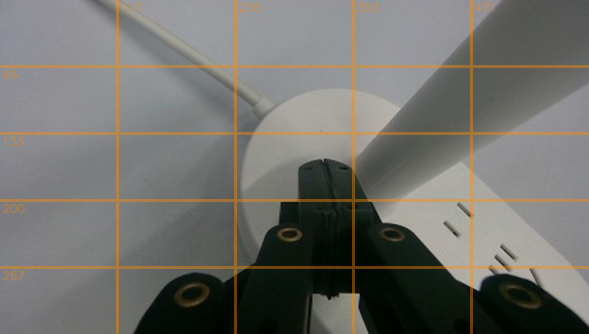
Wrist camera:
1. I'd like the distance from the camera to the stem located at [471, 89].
6.2 cm
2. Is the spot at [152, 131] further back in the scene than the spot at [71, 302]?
yes
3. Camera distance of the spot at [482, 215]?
13.0 cm
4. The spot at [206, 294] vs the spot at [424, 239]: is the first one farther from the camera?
no
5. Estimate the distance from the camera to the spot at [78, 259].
11.5 cm
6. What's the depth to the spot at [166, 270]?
12.0 cm
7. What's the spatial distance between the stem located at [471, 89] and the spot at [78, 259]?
14.0 cm
